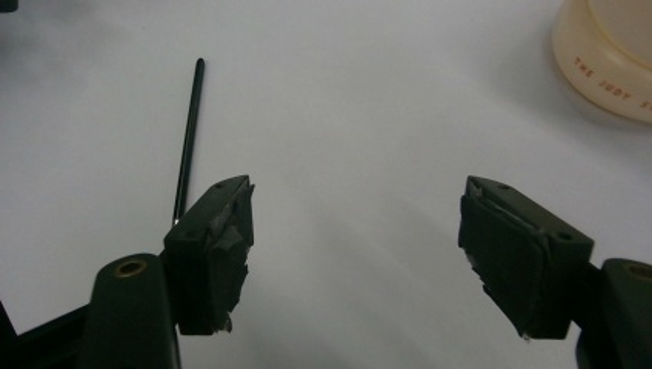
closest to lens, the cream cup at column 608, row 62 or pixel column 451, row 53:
the cream cup at column 608, row 62
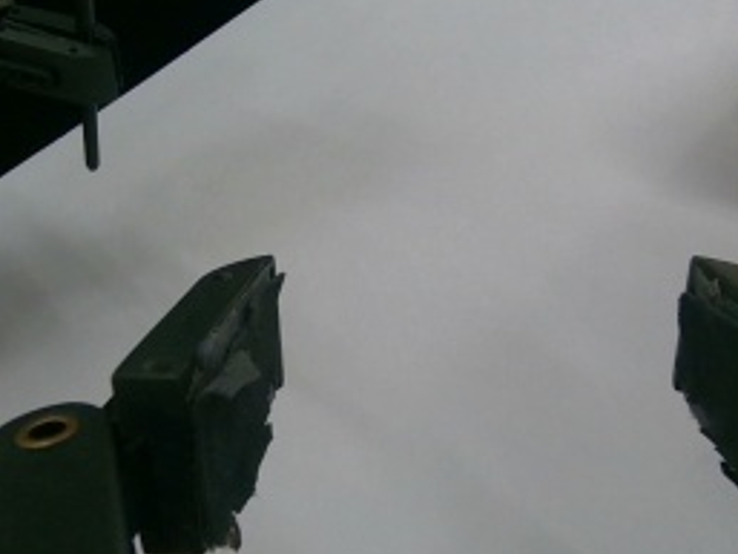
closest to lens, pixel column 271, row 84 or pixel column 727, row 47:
pixel column 727, row 47
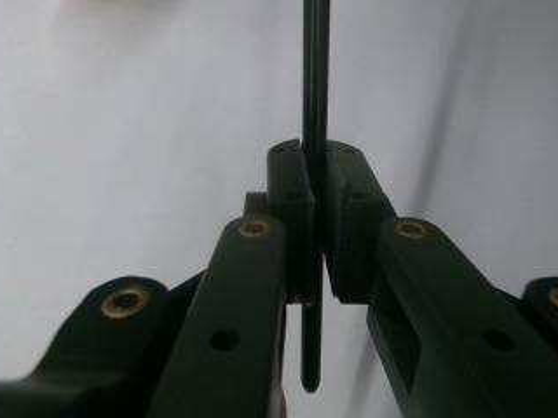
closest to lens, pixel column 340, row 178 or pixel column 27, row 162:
pixel column 340, row 178
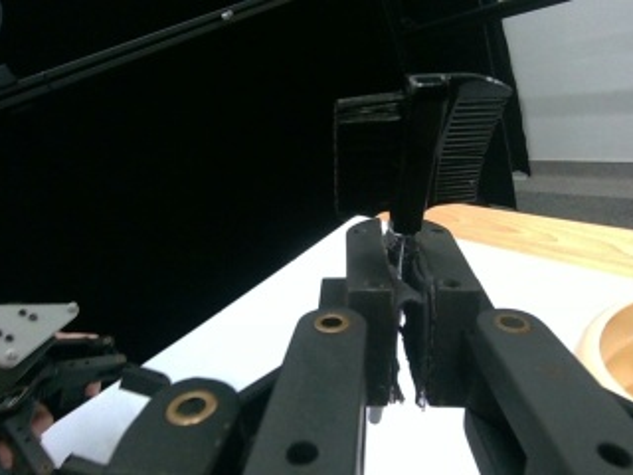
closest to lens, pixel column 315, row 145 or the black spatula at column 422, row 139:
the black spatula at column 422, row 139
